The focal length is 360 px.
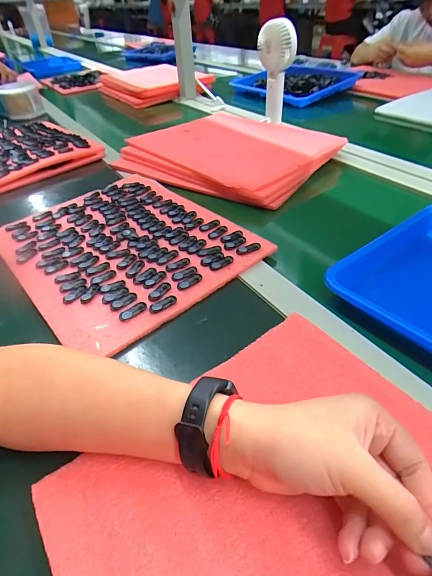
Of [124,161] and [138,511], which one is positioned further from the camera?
[124,161]

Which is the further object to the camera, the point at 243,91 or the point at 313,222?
the point at 243,91

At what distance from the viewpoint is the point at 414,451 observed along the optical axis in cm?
20.9

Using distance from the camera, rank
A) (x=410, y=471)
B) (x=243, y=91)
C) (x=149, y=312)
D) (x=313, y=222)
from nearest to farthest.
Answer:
(x=410, y=471)
(x=149, y=312)
(x=313, y=222)
(x=243, y=91)

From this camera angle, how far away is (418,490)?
202 millimetres

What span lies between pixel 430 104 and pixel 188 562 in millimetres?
1161

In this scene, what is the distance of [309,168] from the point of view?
24.13 inches

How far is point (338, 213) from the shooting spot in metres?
0.777

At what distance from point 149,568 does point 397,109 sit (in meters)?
1.060

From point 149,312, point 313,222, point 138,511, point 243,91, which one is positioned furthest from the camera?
point 243,91

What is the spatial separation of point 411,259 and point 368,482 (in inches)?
12.96

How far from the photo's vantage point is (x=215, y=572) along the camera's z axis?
0.689 feet

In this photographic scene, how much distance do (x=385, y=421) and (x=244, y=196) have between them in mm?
415

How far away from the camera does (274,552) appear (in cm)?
21.6

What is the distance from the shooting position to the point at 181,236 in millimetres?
486

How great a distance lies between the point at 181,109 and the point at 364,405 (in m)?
1.090

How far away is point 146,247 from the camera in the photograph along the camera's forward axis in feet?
1.553

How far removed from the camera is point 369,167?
68.8cm

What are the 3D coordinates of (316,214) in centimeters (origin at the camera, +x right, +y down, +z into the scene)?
(21.9, -16.0, 78.7)

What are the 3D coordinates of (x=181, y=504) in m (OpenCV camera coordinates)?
(-0.023, 0.143, 0.239)

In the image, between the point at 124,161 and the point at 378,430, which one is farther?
the point at 124,161

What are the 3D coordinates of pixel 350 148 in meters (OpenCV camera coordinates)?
(0.252, -0.261, 0.674)

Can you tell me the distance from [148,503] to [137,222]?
37.9 centimetres
